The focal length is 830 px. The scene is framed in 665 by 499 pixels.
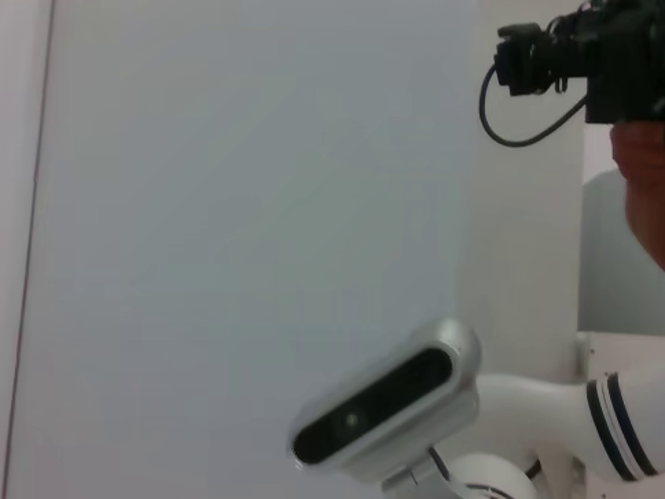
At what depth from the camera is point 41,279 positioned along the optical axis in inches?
30.64

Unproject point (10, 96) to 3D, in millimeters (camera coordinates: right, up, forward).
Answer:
(-286, 135, 734)

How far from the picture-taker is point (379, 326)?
2.475 feet

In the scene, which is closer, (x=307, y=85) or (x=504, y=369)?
(x=307, y=85)

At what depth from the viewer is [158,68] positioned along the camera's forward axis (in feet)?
2.623

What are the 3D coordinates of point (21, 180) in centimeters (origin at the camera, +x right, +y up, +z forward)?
(-28.7, 6.4, 76.4)

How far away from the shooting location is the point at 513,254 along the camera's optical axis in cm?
187.2

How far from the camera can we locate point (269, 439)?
29.32 inches

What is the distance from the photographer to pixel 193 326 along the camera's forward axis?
2.506 feet

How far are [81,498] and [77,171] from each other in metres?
0.303

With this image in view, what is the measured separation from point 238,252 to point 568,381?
123.6 centimetres

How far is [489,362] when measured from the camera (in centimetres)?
182.9

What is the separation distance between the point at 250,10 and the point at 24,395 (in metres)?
0.420

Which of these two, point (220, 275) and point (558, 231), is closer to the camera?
point (220, 275)

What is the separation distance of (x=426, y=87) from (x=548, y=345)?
1172 mm

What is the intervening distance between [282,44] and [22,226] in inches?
11.71

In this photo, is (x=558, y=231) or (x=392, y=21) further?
(x=558, y=231)

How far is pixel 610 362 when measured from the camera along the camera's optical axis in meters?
1.763

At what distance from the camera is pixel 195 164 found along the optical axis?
30.90 inches

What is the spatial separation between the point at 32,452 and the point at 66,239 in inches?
7.79

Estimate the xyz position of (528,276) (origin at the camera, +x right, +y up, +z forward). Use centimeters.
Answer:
(42.8, -6.0, 186.3)
